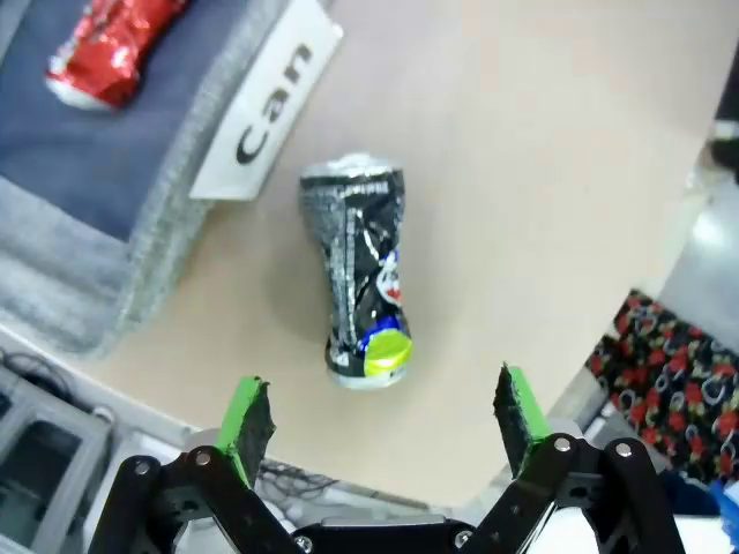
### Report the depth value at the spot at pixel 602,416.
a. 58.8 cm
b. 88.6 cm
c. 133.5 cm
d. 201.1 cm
c.

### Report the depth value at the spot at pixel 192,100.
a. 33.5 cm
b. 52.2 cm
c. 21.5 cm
c.

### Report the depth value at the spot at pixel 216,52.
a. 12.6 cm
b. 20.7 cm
b.

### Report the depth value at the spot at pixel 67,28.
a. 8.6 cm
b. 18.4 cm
b.

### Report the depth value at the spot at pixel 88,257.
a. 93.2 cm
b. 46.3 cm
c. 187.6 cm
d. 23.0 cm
d.

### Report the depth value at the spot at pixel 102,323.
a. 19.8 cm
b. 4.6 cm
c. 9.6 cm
a.

